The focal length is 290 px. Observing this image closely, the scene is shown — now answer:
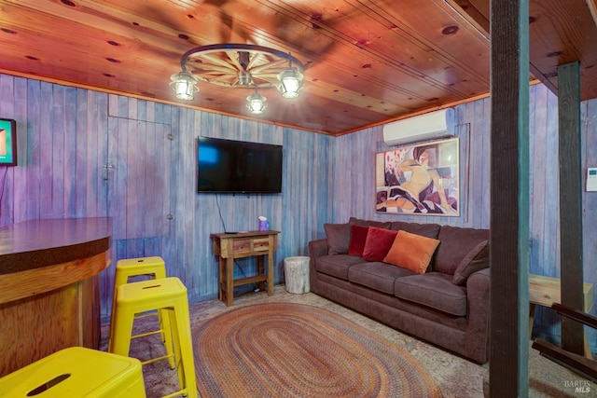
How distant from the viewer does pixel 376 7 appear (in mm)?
1603

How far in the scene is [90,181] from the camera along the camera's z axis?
9.32 feet

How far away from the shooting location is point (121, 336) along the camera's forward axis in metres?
1.40

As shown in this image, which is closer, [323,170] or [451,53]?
[451,53]

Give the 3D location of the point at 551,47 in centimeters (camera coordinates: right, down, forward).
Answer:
(130, -78, 147)

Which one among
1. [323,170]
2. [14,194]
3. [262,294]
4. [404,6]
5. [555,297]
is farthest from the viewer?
[323,170]

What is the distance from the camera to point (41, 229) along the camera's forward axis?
159 centimetres

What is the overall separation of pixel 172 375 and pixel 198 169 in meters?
2.14

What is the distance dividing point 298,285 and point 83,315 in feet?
8.43

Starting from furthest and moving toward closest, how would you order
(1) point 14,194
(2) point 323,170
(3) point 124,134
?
(2) point 323,170 > (3) point 124,134 > (1) point 14,194

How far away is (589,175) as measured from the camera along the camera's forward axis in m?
2.34

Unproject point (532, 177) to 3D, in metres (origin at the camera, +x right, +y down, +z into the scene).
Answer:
(2.14, -0.20, 2.63)

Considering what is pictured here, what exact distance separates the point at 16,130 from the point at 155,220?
1.39 metres

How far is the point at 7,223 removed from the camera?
2.50 m

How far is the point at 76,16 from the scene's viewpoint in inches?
67.4

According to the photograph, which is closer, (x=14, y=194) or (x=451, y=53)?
(x=451, y=53)

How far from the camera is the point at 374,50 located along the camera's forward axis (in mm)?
2084

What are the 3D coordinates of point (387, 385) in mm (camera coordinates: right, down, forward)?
(587, 1230, 1897)

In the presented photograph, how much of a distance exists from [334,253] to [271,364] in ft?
5.94

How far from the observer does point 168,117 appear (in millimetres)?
3289

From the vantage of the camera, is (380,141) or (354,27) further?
(380,141)

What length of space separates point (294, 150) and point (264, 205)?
963 millimetres

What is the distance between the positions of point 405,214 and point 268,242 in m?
1.79
